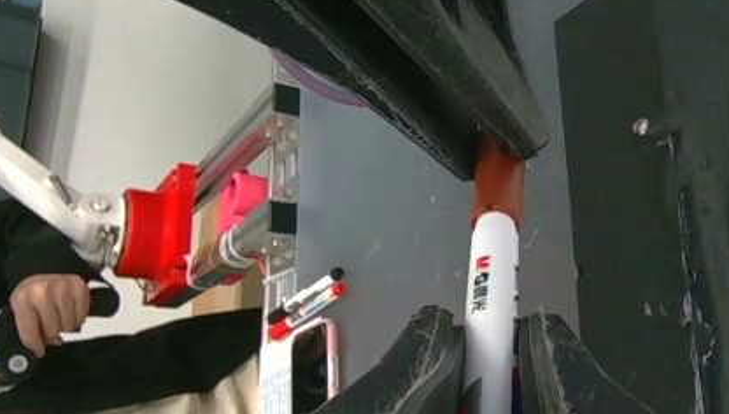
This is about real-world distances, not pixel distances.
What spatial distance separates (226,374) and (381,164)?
546mm

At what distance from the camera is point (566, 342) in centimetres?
11.4

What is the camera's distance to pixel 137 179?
249.4 centimetres

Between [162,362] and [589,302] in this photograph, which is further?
[162,362]

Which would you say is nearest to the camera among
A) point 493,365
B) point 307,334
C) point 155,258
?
point 493,365

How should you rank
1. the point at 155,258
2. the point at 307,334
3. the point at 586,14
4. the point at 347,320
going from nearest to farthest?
the point at 586,14
the point at 347,320
the point at 307,334
the point at 155,258

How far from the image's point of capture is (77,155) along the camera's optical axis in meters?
2.439

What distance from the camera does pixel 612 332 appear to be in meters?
0.348

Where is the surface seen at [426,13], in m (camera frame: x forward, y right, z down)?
(0.148, 0.012, -0.037)

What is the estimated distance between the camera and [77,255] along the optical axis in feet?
3.020

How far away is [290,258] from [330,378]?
16.2 centimetres

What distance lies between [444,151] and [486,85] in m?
0.021

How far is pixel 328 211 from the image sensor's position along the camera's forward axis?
67.7 centimetres

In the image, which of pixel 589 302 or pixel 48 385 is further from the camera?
pixel 48 385

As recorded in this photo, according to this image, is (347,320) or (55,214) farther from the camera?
(55,214)

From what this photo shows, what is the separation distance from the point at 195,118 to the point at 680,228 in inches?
95.20

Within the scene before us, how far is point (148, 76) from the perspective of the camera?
259.0cm

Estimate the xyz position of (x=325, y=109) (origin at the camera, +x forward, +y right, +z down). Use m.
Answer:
(0.719, -0.033, -0.089)

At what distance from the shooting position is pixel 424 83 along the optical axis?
168 millimetres

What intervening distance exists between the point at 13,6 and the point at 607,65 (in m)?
2.302

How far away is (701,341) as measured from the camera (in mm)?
300

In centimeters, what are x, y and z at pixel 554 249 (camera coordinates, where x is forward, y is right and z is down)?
(39.5, 10.1, 2.3)

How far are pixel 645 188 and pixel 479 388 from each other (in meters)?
0.255
